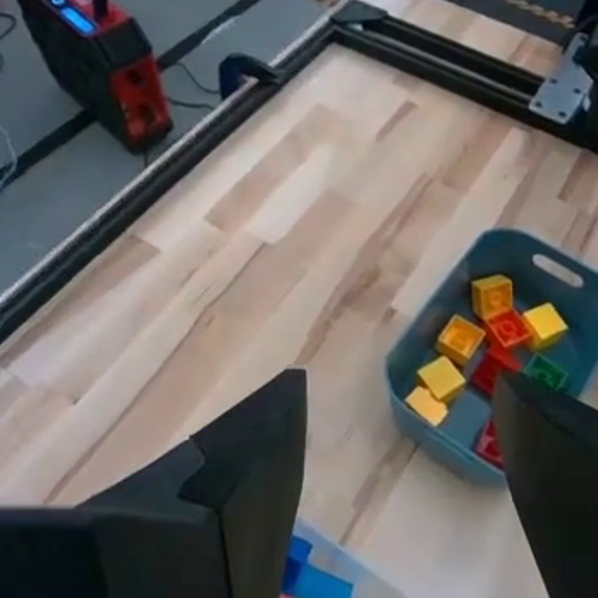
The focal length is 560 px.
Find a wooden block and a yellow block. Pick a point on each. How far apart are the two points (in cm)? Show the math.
Wooden block: at (543, 320), depth ≈ 50.3 cm
Yellow block: at (440, 377), depth ≈ 46.8 cm
Gap across the image ≈ 10.9 cm
Depth gap = 50.3 - 46.8 = 3.5 cm
Total distance = √(gap across the image² + depth gap²) = √(10.9² + 3.5²) = 11.4 cm
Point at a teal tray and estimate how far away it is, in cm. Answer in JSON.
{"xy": [550, 277], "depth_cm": 50.5}
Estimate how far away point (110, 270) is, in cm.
54.5
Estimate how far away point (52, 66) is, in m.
1.835
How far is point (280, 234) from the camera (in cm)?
58.1
